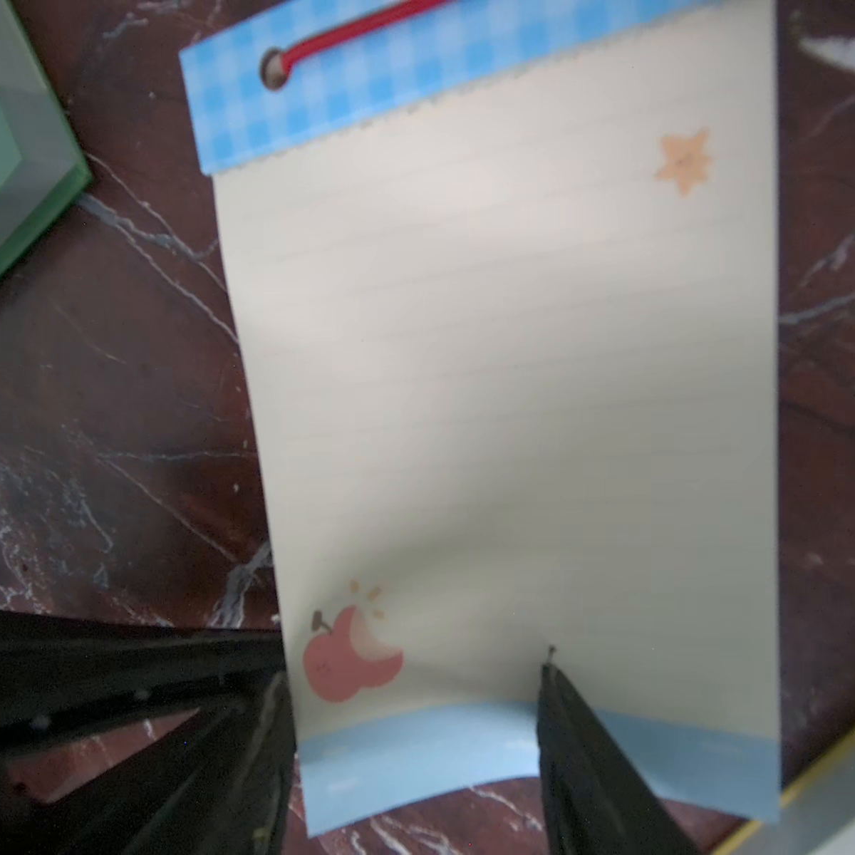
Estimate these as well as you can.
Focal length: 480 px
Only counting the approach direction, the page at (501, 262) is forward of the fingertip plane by 2.1 cm.
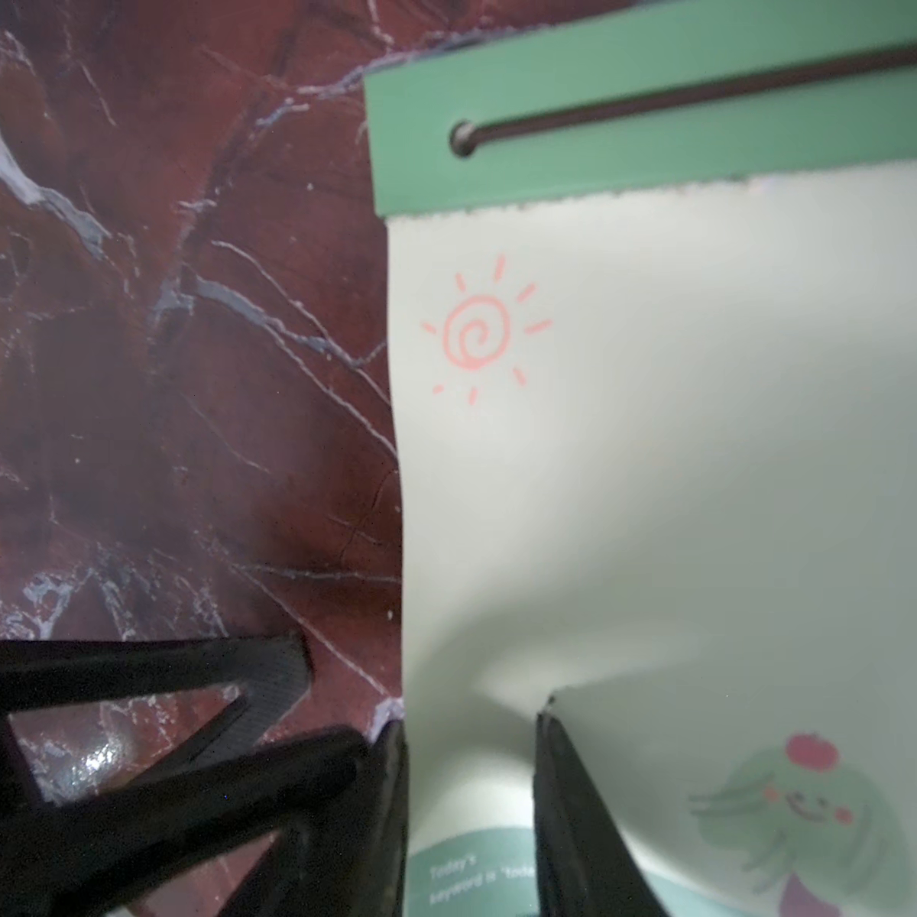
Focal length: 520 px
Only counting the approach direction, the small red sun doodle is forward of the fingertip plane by 2.2 cm.
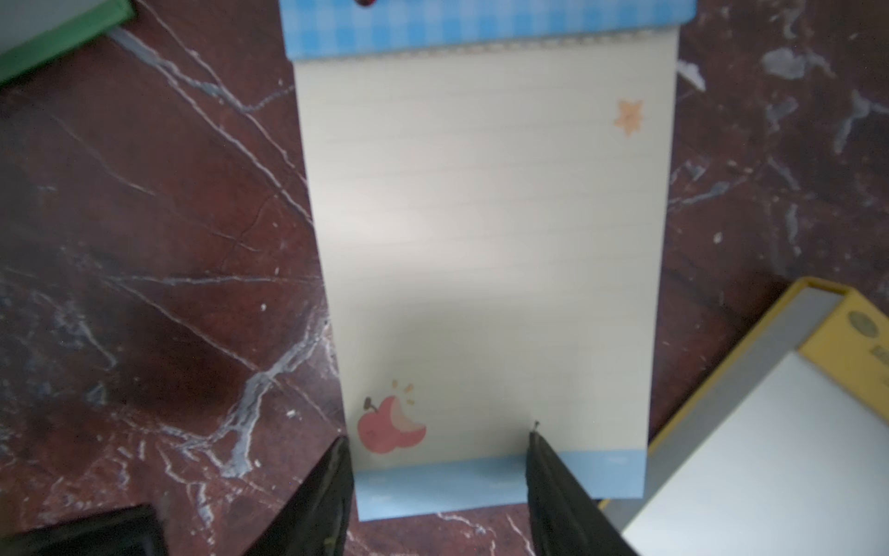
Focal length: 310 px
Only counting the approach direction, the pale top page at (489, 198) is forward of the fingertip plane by 1.7 cm.
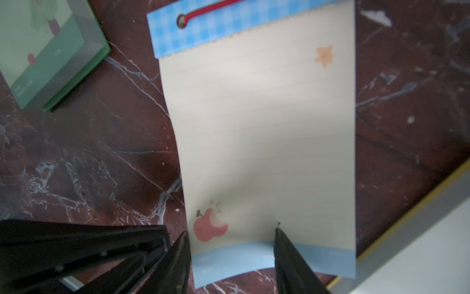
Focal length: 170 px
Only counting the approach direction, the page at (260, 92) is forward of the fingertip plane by 2.1 cm.
